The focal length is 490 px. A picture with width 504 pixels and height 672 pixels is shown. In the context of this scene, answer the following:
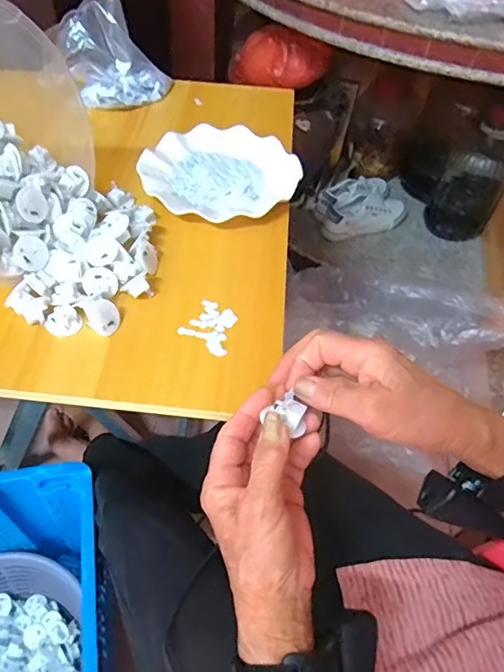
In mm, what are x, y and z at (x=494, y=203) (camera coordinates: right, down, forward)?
(602, -325, 1311)

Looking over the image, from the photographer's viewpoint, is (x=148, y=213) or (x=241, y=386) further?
(x=148, y=213)

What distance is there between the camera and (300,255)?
1303mm

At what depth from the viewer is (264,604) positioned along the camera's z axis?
287 millimetres

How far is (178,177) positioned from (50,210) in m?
0.172

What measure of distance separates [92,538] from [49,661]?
11.82 inches

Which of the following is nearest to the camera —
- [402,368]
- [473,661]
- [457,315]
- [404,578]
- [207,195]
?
[402,368]

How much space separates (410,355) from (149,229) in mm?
638

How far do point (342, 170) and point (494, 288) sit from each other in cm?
55.0

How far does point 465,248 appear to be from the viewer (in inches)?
54.08

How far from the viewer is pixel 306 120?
1258mm

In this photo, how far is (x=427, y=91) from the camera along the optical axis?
139.3 cm

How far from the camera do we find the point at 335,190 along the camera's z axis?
1383mm

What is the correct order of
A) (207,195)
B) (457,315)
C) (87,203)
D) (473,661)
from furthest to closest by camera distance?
(457,315), (207,195), (87,203), (473,661)

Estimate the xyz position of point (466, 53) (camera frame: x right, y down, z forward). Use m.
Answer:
(0.348, -0.459, 0.882)

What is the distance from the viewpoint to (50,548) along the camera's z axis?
2.413ft

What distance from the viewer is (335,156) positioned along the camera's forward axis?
1.538m

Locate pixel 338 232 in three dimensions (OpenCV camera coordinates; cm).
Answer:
(22.4, -26.7, 134.0)

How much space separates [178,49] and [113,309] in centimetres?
114.6

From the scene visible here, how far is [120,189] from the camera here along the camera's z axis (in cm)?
57.9

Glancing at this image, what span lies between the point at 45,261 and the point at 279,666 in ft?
1.323

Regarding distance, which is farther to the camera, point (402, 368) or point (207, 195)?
point (207, 195)

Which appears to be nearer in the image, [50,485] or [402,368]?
[402,368]
